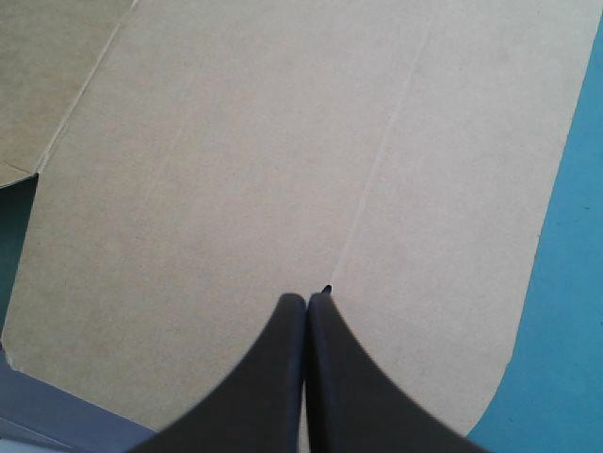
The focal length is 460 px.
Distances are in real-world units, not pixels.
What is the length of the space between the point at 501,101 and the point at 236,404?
270 mm

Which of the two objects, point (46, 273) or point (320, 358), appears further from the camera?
point (46, 273)

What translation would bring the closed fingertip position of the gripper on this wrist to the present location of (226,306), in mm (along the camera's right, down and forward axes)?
(-42, 24, 137)

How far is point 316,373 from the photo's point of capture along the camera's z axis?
89 mm

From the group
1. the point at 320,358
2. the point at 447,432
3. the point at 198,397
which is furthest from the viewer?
the point at 198,397

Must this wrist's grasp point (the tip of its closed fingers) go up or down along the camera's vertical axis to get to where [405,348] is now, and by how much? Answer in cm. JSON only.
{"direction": "down", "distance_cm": 4.6}

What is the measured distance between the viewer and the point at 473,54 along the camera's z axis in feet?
0.967

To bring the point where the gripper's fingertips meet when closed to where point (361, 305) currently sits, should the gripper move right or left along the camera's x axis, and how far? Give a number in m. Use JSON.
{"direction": "right", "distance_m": 0.033}

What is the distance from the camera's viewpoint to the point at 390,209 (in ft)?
0.891

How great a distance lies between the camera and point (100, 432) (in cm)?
24.3

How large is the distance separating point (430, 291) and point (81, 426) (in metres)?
0.198

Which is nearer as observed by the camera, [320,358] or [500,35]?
[320,358]

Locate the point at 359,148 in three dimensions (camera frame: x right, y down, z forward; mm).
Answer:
(36, -34, 281)

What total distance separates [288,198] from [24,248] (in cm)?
15.3

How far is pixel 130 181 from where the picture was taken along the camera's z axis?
10.94 inches

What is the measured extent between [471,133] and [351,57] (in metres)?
0.088

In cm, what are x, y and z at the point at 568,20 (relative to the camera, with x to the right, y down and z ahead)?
(17.1, -11.7, 30.0)

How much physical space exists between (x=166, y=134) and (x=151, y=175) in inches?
1.06

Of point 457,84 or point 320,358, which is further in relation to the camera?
point 457,84

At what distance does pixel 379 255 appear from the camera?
265 mm

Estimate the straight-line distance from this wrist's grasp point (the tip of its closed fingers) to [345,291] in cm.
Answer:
14.1

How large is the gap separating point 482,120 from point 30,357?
29.0cm

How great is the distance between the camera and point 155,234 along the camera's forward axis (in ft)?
0.885

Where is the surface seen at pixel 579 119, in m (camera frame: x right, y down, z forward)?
(0.169, -0.051, 0.284)

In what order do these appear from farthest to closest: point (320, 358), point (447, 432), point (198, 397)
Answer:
point (198, 397), point (320, 358), point (447, 432)

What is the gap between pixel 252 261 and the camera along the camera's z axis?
0.265 m

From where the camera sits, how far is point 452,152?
11.00 inches
